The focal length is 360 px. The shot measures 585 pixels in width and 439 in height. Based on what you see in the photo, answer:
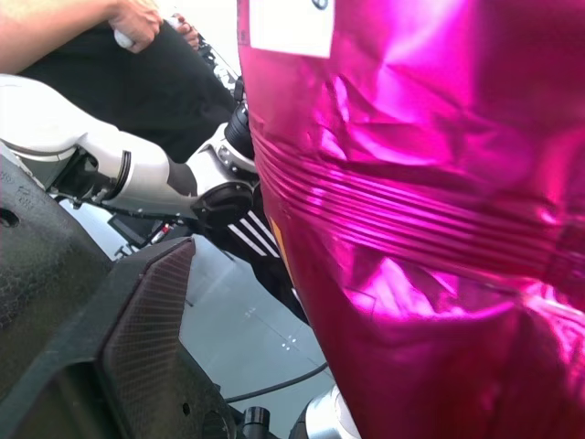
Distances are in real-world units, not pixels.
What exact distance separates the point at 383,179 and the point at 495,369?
0.124ft

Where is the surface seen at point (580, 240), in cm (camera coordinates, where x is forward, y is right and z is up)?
(5.2, 4.3, -0.3)

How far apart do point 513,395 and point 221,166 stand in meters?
0.314

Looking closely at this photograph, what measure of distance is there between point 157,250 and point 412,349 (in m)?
0.061

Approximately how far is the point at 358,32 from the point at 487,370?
6.6 centimetres

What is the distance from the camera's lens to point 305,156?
0.071 meters

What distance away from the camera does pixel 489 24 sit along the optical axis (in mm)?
68

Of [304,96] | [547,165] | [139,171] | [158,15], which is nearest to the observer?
[547,165]

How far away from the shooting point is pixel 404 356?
0.208 ft

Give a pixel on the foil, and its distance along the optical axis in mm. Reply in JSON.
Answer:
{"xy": [440, 229], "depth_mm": 58}

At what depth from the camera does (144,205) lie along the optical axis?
1.033 ft

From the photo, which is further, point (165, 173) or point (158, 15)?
point (158, 15)

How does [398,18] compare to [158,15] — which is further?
[158,15]

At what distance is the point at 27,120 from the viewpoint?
0.733 ft

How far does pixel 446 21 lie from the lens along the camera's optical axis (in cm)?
7.1

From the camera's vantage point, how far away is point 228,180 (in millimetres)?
349

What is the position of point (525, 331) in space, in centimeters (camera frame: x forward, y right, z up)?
(5.7, 3.9, -1.8)

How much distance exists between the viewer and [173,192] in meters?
0.324
